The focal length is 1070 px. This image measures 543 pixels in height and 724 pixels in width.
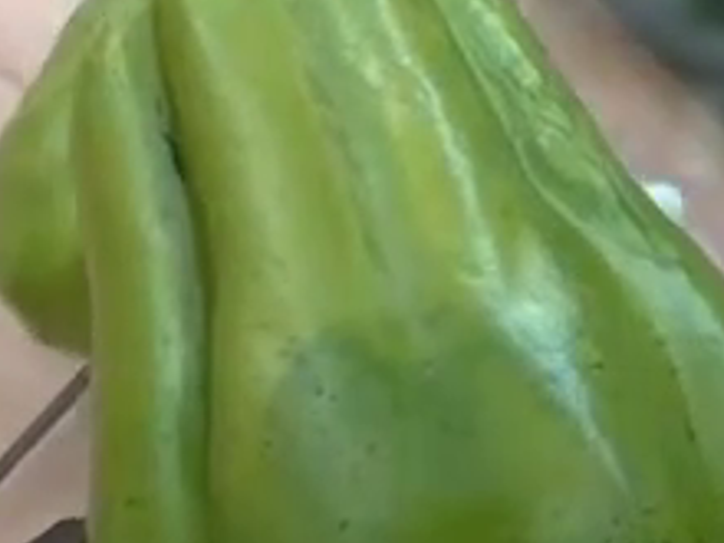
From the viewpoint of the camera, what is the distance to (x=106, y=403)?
97mm

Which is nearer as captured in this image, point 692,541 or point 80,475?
point 692,541

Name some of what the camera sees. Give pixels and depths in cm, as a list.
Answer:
- green pepper (419, 432): 8.7 cm

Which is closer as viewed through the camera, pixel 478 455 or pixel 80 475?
pixel 478 455

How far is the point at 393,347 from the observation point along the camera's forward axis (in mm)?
89

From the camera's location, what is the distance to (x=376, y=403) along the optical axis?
0.288 ft

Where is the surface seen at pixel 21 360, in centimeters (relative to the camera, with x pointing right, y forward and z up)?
(-7.3, 22.7, -1.9)

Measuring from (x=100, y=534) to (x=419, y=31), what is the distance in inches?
2.12

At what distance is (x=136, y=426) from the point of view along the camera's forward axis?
0.307 ft

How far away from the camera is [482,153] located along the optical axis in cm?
9.6

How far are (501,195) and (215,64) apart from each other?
28mm

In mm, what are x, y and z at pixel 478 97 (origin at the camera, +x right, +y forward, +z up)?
(10, 100, 15)

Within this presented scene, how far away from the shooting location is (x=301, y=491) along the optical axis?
0.087 m

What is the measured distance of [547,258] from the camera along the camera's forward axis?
9.3 centimetres

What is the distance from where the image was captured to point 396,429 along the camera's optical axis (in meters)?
0.087

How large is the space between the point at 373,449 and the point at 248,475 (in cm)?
1.1

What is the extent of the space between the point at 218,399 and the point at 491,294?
0.98 inches
